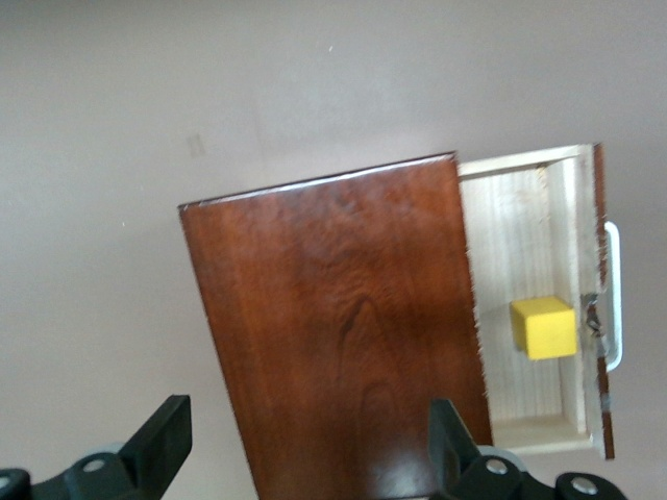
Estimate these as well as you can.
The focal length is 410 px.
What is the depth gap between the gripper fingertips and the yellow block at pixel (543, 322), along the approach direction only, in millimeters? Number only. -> 244
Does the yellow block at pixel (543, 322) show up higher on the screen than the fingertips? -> Yes
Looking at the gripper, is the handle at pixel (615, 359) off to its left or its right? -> right
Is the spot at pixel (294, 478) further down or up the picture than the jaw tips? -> Down
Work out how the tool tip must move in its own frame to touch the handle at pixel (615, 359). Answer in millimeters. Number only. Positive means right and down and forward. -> [314, 76, 267]
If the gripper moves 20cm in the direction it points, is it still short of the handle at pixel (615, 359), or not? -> Yes
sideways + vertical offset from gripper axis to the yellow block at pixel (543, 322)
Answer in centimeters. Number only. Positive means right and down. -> [22.1, 2.9]
